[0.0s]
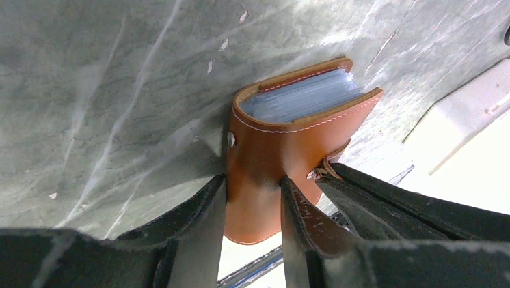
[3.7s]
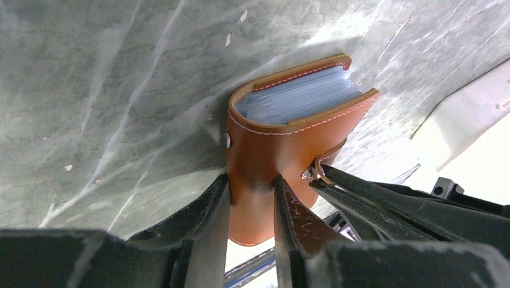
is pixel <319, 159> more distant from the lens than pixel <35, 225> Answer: yes
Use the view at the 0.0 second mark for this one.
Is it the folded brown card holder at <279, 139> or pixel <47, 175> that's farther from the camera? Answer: the folded brown card holder at <279, 139>
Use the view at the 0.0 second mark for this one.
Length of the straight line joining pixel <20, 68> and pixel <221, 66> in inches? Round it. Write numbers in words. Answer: two inches
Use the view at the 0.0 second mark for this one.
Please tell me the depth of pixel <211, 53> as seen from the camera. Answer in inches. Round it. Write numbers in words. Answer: four inches
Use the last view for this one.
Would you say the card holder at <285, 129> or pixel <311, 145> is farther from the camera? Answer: pixel <311, 145>
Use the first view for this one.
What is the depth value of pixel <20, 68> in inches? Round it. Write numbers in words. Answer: three inches
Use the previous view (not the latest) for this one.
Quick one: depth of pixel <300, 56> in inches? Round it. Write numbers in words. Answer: five inches
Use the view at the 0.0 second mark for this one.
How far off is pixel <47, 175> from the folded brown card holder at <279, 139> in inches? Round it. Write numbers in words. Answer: three inches
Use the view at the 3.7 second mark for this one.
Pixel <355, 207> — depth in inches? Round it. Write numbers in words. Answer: six inches
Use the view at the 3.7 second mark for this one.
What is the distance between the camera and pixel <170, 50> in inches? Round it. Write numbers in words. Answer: three inches
